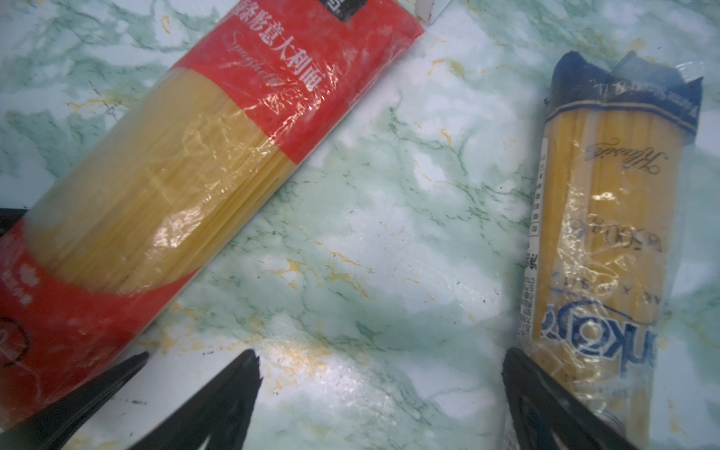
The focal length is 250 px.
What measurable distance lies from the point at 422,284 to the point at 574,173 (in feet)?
0.308

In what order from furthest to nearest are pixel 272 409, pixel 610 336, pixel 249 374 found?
pixel 272 409 → pixel 610 336 → pixel 249 374

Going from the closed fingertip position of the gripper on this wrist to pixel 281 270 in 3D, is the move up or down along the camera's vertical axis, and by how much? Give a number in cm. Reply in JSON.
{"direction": "up", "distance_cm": 2.2}

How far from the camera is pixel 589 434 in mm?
61

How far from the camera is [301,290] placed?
0.147 metres

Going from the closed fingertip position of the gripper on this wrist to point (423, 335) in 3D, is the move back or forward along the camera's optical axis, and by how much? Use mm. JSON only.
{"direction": "forward", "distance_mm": 51}

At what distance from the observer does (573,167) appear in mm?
126

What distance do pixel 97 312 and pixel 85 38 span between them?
0.162 m

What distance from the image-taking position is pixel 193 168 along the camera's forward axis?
123 mm

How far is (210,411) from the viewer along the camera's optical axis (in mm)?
65

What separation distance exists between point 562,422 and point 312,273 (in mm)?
121

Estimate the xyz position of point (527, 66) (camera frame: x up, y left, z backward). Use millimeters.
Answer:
(90, -93, -159)

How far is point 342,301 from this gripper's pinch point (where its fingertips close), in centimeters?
5.6

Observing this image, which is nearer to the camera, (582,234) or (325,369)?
(582,234)

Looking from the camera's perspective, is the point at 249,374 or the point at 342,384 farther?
the point at 342,384

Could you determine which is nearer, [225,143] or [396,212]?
[225,143]

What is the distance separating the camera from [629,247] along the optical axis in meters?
0.114

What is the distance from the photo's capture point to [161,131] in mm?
122

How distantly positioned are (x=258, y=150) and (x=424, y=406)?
0.518 ft

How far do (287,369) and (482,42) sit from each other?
221mm

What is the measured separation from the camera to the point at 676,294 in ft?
0.486

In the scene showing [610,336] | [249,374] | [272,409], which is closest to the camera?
[249,374]

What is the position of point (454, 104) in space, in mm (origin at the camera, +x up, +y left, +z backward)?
(67, -47, -157)

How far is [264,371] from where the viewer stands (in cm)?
14.3

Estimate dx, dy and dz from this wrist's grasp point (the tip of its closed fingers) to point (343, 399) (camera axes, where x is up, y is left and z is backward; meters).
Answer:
(-0.045, 0.019, -0.048)

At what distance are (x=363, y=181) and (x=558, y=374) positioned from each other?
132mm

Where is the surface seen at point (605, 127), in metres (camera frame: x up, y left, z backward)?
(0.042, -0.110, -0.124)
